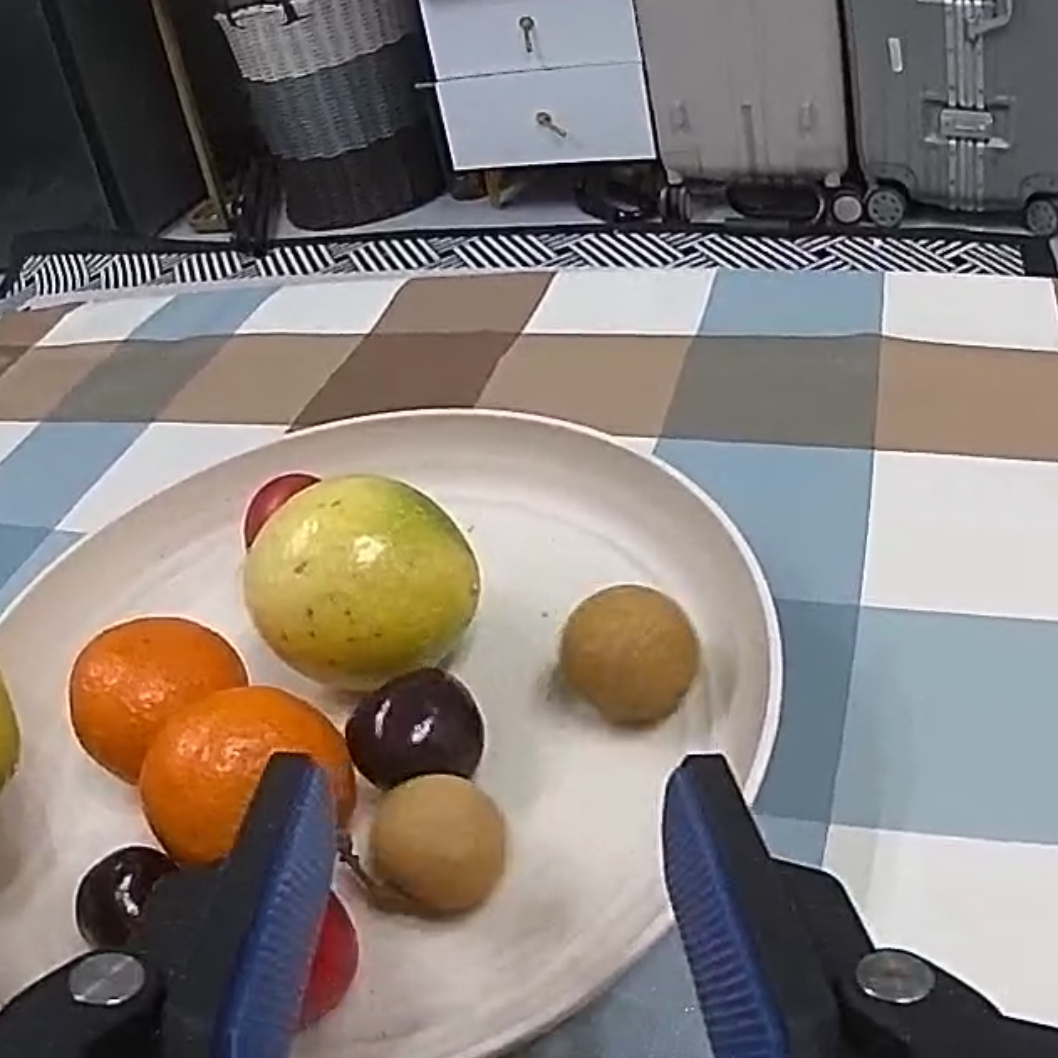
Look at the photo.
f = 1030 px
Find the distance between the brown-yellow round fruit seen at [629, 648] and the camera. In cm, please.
21.9 cm
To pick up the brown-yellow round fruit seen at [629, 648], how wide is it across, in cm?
3.1 cm
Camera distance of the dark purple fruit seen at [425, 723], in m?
0.214 m
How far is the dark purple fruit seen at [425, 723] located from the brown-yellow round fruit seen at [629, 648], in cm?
4.6 cm
